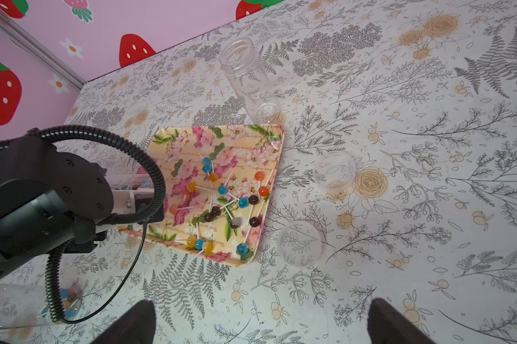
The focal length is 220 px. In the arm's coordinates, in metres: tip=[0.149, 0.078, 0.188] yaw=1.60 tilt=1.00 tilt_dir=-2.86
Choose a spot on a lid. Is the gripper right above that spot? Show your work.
Lid: pixel (299, 242)
Where the gripper would land: (319, 314)
Offset right in the picture ≈ -0.016 m
Offset up in the picture ≈ 0.077 m
Picture right, in the arm's axes = (cos(yaw), sin(yaw)) = (cos(1.60), sin(1.60)) = (-0.029, 1.000)
Picture up, in the arm's axes = (-sin(yaw), cos(yaw)) = (-1.000, -0.029)
Move = offset right × picture right + offset up × picture up = -0.016 × (-0.029, 1.000) + 0.077 × (-1.000, -0.029) = (-0.077, -0.018) m
Goal = tip + move = (0.149, 0.078) + (-0.077, -0.018) = (0.072, 0.060) m
Distance to move = √((-0.077)² + (-0.018)²) = 0.079 m
Lined up (within 0.02 m)? 0.079 ≥ 0.02, so no
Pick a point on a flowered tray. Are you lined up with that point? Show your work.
Flowered tray: pixel (242, 148)
Where the gripper would land: (319, 314)
Offset right in the picture ≈ -0.101 m
Offset up in the picture ≈ 0.237 m
Picture right, in the arm's axes = (cos(yaw), sin(yaw)) = (cos(1.60), sin(1.60)) = (-0.029, 1.000)
Picture up, in the arm's axes = (-sin(yaw), cos(yaw)) = (-1.000, -0.029)
Move = offset right × picture right + offset up × picture up = -0.101 × (-0.029, 1.000) + 0.237 × (-1.000, -0.029) = (-0.234, -0.108) m
Goal = tip + move = (0.149, 0.078) + (-0.234, -0.108) = (-0.085, -0.030) m
Distance to move = √((-0.234)² + (-0.108)²) = 0.258 m
Lined up (within 0.02 m)? 0.258 ≥ 0.02, so no
